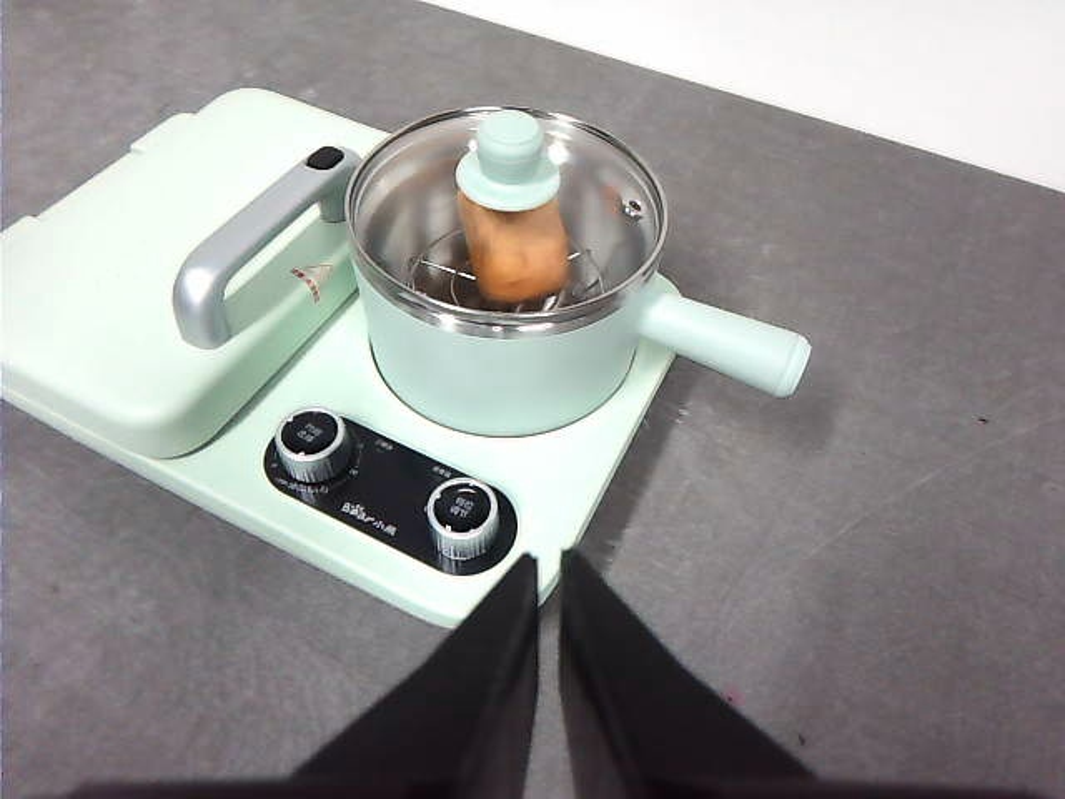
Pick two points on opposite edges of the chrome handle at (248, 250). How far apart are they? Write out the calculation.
Actual size ≈ 13.1 cm
Edge pixels: (180, 329), (339, 148)
Size in the image = sqrt((339 - 180)^2 + (329 - 148)^2) = 241 px
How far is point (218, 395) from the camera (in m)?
0.370
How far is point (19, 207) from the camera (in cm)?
56.0
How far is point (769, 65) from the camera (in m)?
0.686
